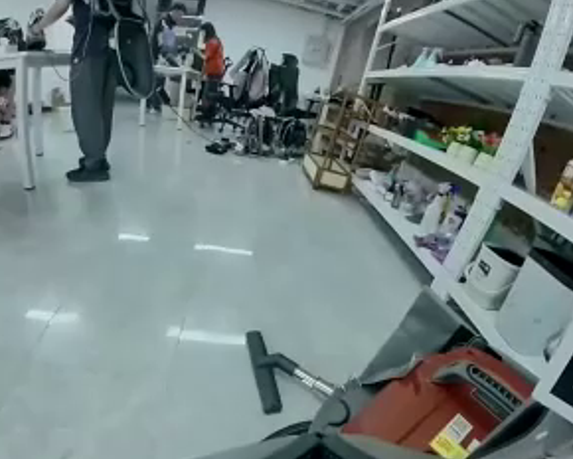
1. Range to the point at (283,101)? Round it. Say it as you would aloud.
four hundred twenty-eight centimetres
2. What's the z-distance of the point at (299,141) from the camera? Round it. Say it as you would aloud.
three hundred fifty-six centimetres
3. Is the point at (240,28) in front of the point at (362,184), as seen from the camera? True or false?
false
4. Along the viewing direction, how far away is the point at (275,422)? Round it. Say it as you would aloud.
sixty-one centimetres
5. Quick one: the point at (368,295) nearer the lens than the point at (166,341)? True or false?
false
